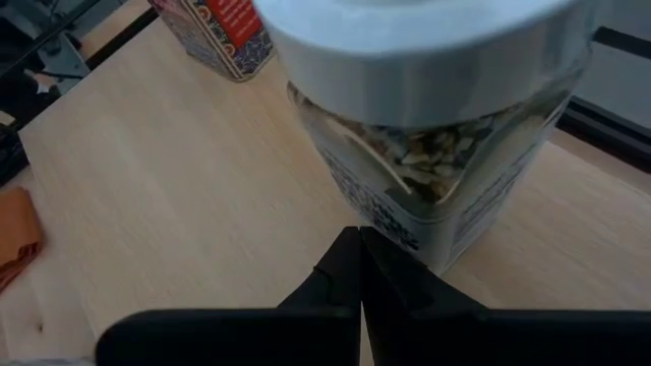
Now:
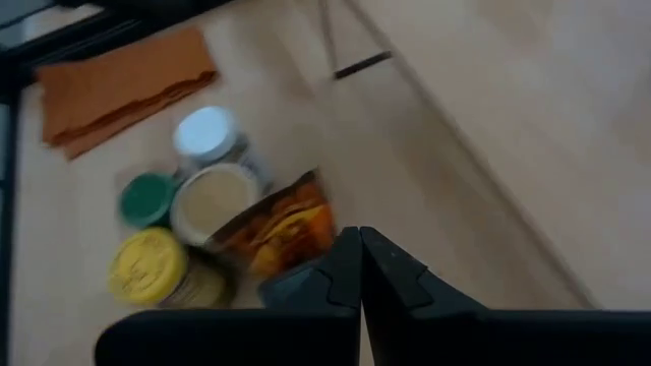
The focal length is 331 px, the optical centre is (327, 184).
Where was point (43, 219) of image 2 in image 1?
out of view
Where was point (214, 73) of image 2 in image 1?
[36, 245]
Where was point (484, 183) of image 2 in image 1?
hidden
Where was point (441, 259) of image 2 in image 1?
out of view
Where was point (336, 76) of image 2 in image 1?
hidden
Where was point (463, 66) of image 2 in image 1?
[142, 283]
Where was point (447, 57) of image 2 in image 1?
[126, 272]
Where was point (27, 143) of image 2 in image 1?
out of view
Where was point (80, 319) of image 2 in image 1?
out of view
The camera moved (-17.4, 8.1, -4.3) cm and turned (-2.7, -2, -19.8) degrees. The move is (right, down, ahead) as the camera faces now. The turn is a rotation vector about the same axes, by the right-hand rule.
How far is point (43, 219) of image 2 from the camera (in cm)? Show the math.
Same point in image 1: out of view, so can't triangulate
Depth ~ 37.9 cm
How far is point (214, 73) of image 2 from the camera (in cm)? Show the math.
Same point in image 1: (36, 245)
Lens distortion: small
Corrected for the turn = (36, 245) rotated by (2.7, 2, 19.8) degrees = (55, 131)
Disparity in x = 55 - 214 = -159 px
Pixels from centre = 55 - 327 = -272 px
Depth = (focal length * move right - pixels from centre * move ahead) / disparity = (331 * (-17.4) - (-272) * (-4.3)) / (-159) = (-5759.4 - 1169.6) / (-159) = -6929 / (-159) = 43.6 cm
